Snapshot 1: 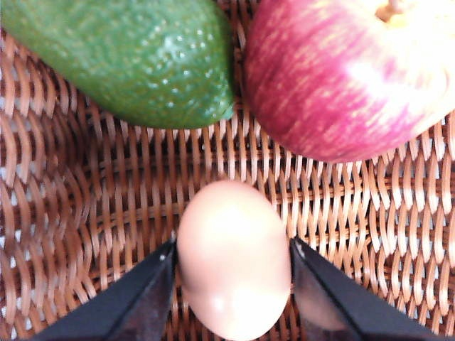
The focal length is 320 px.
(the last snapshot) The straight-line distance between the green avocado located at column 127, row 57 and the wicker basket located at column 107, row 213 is 2.9 inches.
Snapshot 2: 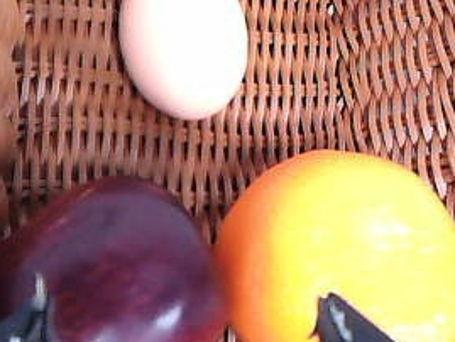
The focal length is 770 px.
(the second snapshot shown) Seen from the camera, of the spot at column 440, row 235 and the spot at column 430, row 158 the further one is the spot at column 430, row 158.
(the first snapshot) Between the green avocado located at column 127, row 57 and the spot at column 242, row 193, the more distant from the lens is the spot at column 242, row 193.
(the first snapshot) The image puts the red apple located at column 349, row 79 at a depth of 3.2 inches.
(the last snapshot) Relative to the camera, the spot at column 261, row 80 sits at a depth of 11.7 inches.
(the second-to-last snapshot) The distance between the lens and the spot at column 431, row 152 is 5.3 inches.
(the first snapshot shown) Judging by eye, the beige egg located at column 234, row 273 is 4.3 inches from the camera.
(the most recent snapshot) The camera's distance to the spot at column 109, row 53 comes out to 10.9 inches.
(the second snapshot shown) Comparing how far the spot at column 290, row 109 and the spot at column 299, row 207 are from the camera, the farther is the spot at column 290, row 109.
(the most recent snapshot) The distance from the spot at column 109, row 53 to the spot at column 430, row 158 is 4.8 inches.
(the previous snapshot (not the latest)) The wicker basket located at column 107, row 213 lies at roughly 5.4 inches from the camera.
